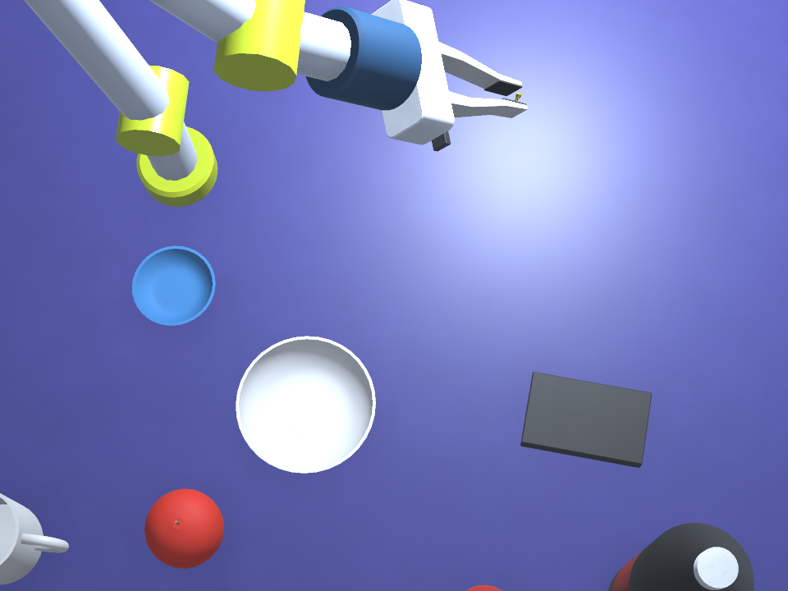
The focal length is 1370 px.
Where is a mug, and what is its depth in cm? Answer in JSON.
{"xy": [23, 542], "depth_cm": 126.6}
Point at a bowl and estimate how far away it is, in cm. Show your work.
Pixel: (173, 286)
Opposite edges: (144, 314), (202, 256)
Size in pixels = √((202 − 144)² + (314 − 256)²) = 82 px
Physical size ≈ 8.4 cm
Depth = focal length × physical size ÷ size in pixels = 1370 × 8.4 ÷ 82 = 140.3 cm
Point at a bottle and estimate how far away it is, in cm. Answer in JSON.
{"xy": [688, 563], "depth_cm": 103.7}
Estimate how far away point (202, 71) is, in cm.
148.6
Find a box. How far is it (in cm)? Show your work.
Pixel: (586, 419)
Opposite edges: (526, 409), (646, 430)
Size in pixels = √((646 − 526)² + (430 − 409)²) = 122 px
Physical size ≈ 11.7 cm
Depth = focal length × physical size ÷ size in pixels = 1370 × 11.7 ÷ 122 = 131.4 cm
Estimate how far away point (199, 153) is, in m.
1.42
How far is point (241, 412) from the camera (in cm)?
133.7
